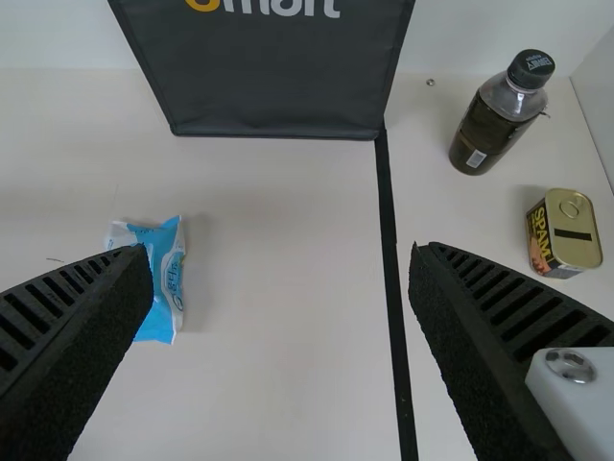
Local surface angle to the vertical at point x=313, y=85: 1 deg
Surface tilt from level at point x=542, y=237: 88 deg
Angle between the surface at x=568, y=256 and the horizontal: 2 deg
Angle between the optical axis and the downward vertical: 25 deg
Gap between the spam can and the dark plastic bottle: 6.8 centimeters
